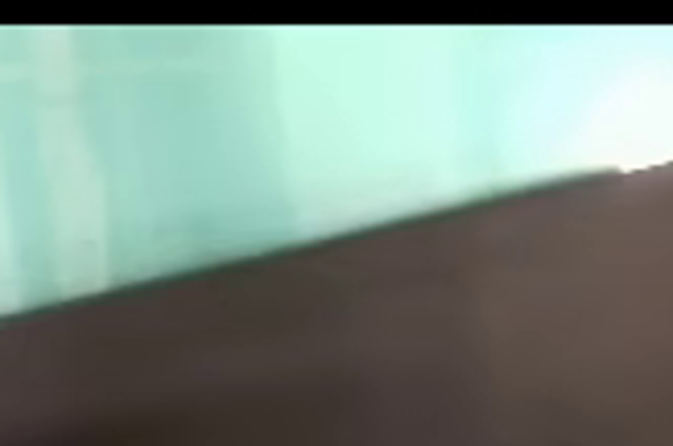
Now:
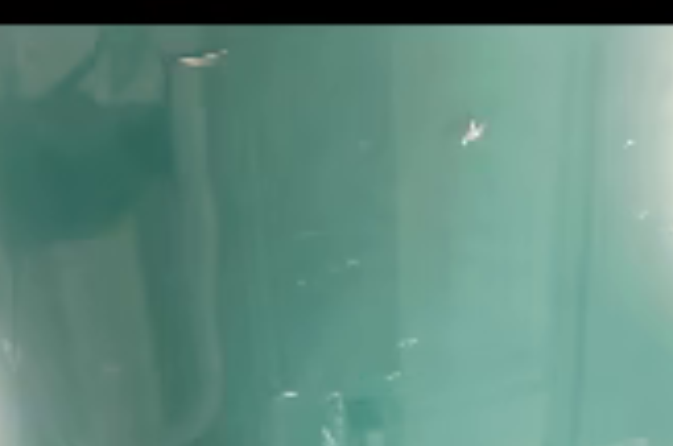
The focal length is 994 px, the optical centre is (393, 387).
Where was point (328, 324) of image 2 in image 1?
out of view
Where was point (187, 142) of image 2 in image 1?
out of view
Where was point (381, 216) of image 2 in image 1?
out of view
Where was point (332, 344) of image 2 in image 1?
out of view
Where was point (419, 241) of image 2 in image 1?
out of view
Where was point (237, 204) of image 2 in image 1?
out of view
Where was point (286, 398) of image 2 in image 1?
out of view
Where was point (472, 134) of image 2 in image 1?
out of view
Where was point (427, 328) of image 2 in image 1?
out of view
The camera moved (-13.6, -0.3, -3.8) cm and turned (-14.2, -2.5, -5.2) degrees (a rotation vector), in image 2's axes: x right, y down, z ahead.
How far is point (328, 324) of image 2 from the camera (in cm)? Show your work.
Match in image 1: out of view, so can't triangulate
Depth by eye ≈ 29.9 cm
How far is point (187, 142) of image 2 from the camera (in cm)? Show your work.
Match in image 1: out of view, so can't triangulate
Depth by eye ≈ 26.2 cm
